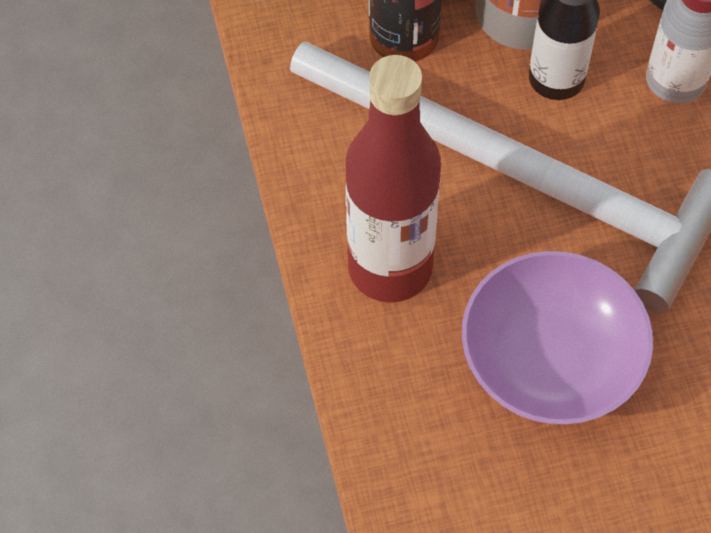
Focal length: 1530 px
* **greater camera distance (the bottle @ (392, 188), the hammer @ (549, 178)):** hammer
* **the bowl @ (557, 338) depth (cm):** 105.0
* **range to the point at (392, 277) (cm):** 103.4
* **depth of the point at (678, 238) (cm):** 106.0
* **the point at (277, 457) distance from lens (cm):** 179.2
